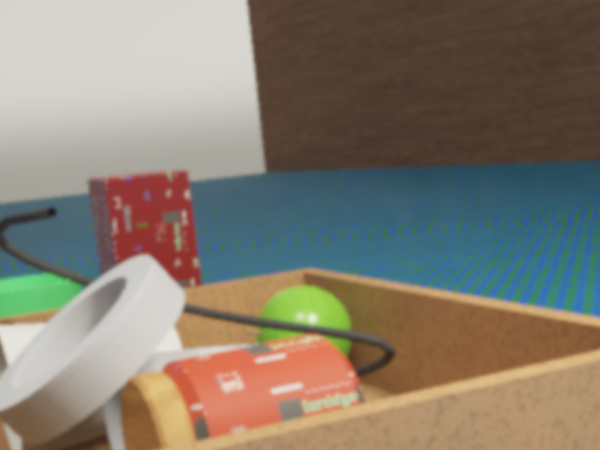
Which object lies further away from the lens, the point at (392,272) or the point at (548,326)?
point at (392,272)
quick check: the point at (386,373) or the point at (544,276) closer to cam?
point at (386,373)
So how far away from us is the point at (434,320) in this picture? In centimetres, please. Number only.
61.8
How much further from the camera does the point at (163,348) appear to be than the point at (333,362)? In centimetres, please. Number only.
15.6
